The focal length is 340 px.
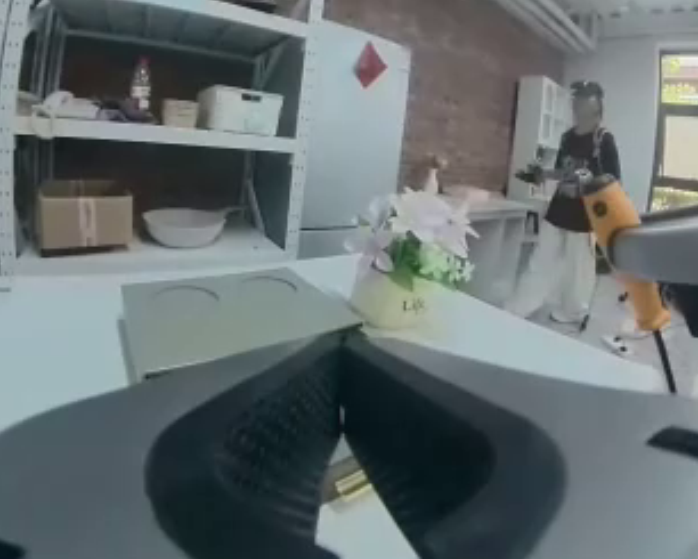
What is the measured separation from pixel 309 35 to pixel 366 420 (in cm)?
124.8

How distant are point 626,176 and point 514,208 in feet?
7.57

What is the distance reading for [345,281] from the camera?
25.08 inches

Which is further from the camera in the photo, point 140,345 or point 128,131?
point 128,131

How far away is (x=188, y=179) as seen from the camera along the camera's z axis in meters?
1.53

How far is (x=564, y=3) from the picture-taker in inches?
105.33

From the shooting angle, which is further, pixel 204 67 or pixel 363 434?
pixel 204 67

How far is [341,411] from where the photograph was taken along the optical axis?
0.12 metres

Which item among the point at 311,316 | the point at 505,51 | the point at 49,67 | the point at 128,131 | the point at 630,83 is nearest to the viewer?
the point at 311,316

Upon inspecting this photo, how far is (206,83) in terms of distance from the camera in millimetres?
1383

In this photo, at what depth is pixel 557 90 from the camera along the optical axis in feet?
9.30

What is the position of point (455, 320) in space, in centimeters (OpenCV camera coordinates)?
(16.5, 6.8, 54.8)

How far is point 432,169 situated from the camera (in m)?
2.34

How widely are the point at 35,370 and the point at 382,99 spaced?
1447 millimetres

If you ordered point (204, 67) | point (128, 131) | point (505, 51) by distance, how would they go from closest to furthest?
point (128, 131) → point (204, 67) → point (505, 51)

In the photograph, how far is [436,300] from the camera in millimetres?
613

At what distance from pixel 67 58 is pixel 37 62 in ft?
0.43

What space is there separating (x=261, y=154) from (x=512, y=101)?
8.880ft

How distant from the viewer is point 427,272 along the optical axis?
0.43 meters

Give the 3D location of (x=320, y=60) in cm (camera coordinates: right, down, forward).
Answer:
(-10.3, -81.7, 111.2)

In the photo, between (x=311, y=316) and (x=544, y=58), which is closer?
(x=311, y=316)

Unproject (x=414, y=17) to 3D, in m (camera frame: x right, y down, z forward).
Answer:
(0.495, -1.795, 1.921)

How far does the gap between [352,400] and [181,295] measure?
1.138 ft
